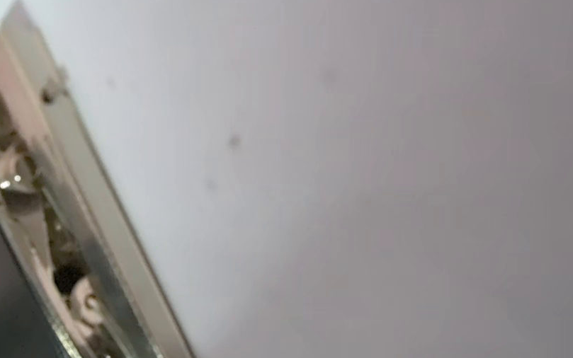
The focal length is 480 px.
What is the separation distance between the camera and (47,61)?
0.057m

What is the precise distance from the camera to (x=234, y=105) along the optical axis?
0.159 feet

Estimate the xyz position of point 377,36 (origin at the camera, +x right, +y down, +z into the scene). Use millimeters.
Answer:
(7, -11, 44)

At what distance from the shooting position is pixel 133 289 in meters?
0.075

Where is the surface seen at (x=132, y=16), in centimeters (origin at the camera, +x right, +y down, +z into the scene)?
(-1.6, -1.6, 4.8)

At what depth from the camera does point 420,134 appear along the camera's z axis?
0.046 metres

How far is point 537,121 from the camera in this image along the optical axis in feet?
0.143

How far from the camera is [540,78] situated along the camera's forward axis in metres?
0.042

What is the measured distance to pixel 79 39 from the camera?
0.173 ft

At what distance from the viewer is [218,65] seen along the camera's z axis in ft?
0.155

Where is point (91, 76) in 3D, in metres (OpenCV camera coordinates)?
(-0.023, -0.012, 0.054)

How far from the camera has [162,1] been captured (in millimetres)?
46
